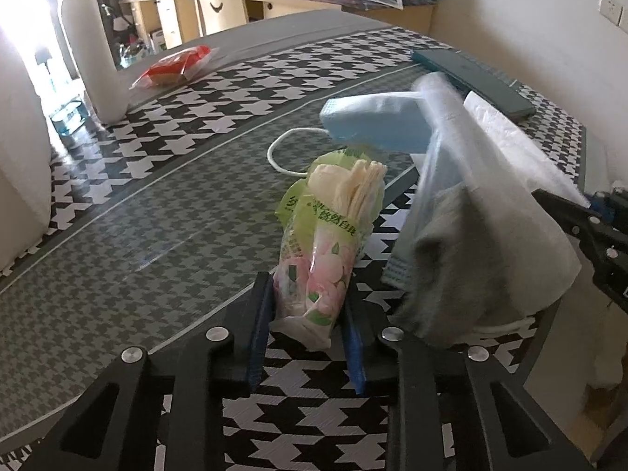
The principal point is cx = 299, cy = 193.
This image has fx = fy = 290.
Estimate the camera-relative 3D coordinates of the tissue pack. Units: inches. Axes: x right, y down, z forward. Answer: 0.3, 0.3, 3.9
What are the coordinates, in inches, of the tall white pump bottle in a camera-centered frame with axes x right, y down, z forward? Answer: -7.4, -5.8, 6.2
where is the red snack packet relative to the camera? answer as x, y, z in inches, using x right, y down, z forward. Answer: -5.4, -5.9, 10.1
